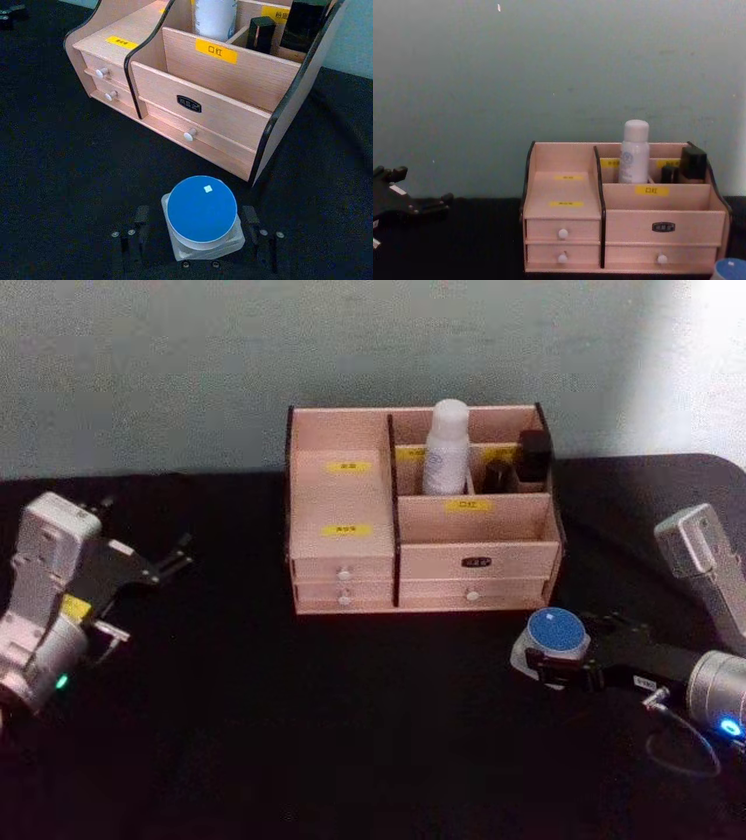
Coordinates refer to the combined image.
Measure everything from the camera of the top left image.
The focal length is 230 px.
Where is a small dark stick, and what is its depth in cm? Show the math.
Position in the image: (260, 31)
Opposite edges: (248, 31), (272, 36)
Size in the image = sqrt((272 - 248)**2 + (36 - 31)**2) = 25 px
True size ~ 2.4 cm
Distance from the camera = focal length * true size / size in the image = 230 * 2.4 / 25 = 22.1 cm
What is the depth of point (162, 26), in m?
0.264
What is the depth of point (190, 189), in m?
0.170
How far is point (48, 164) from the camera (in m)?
0.279
